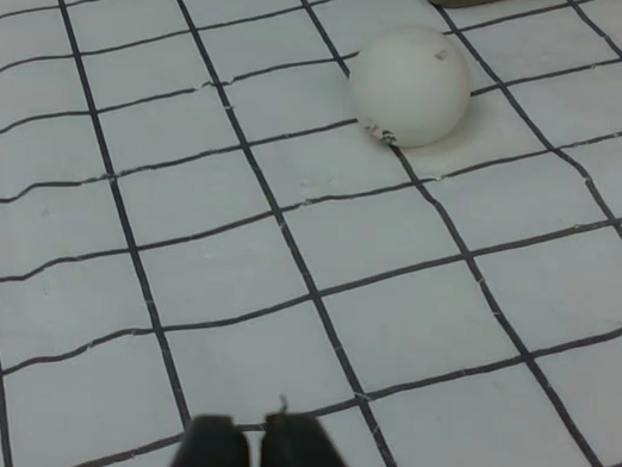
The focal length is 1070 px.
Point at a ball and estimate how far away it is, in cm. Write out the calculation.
Location: (406, 67)
Edge pixels: (397, 28), (423, 144)
Size in pixels = √((423 − 397)² + (144 − 28)²) = 119 px
Physical size ≈ 4.0 cm
Distance from the camera = focal length × physical size ÷ size in pixels = 1070 × 4.0 ÷ 119 = 36.0 cm
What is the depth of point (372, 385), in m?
0.30
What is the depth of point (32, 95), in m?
0.42
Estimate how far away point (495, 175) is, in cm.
36.1
